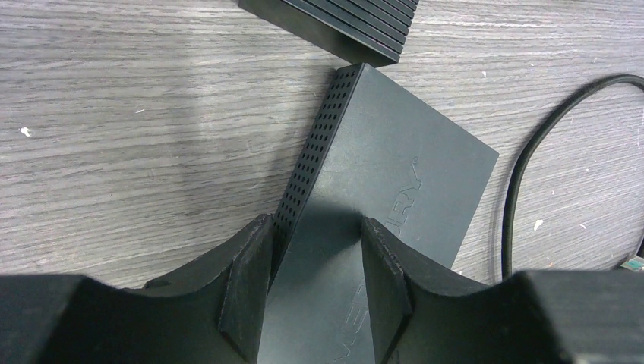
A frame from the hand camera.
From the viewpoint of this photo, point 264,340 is 14.1 cm away.
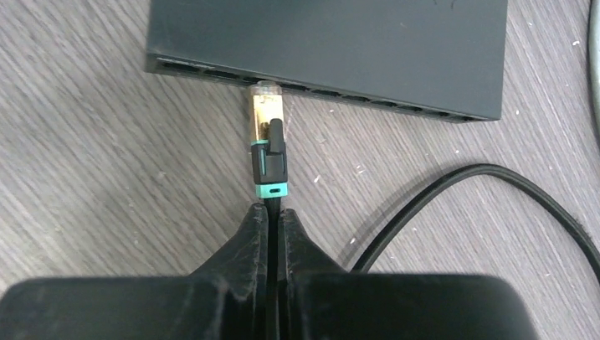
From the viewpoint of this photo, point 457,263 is 19.9 cm away.
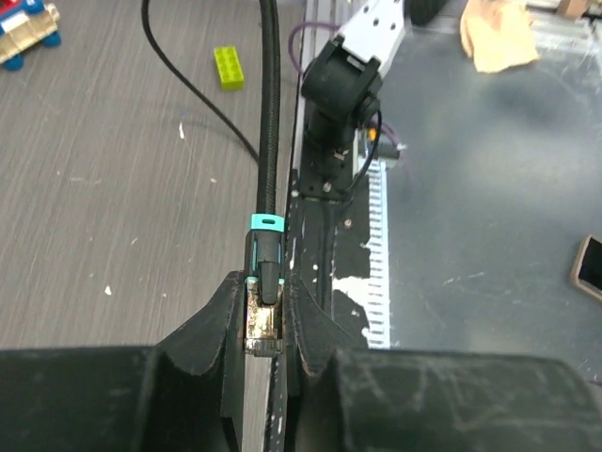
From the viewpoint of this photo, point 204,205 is 50.2 cm away.
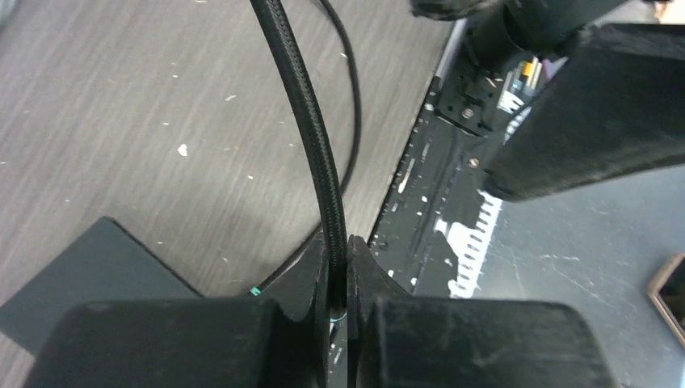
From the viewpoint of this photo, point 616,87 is 10.1 cm away.
